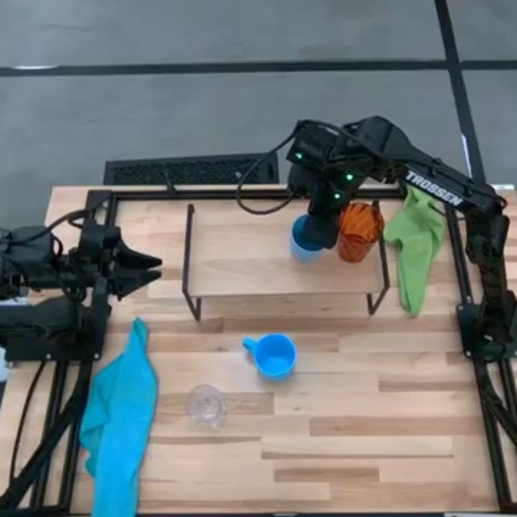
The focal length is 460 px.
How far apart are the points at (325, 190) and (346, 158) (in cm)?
11.8
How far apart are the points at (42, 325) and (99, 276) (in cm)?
29.2
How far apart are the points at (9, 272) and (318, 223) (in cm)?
49.0
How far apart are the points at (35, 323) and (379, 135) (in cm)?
72.8
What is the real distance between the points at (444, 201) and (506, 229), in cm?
12.8
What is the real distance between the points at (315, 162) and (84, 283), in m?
0.417
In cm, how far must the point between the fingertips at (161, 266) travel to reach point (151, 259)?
2.4
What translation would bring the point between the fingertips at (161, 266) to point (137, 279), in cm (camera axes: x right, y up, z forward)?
-3.3, -2.1, -2.9
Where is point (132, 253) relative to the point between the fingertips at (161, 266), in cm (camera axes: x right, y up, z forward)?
-5.0, 2.2, 0.3
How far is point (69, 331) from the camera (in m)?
0.909
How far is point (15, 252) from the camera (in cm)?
64.9
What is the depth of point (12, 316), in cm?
87.9
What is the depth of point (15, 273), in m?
0.690
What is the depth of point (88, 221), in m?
0.721
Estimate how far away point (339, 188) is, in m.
0.742
